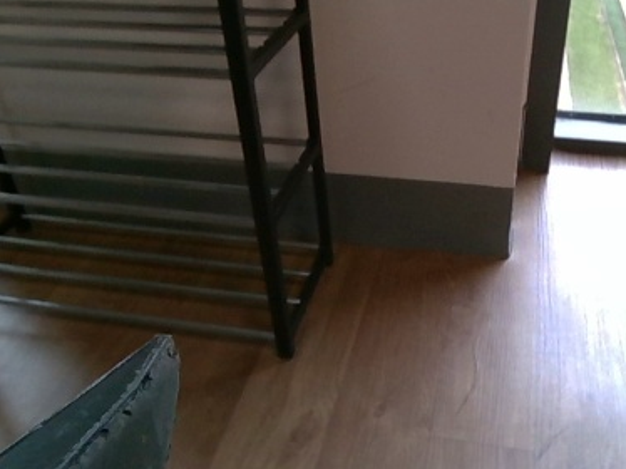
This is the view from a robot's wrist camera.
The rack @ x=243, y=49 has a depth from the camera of 0.586 m.
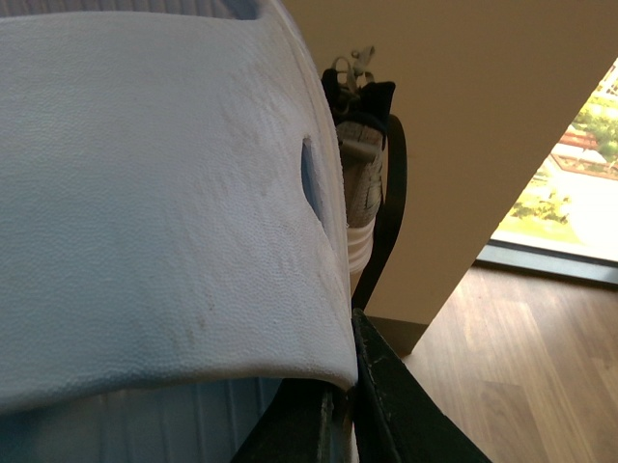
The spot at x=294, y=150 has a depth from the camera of 0.084 m.
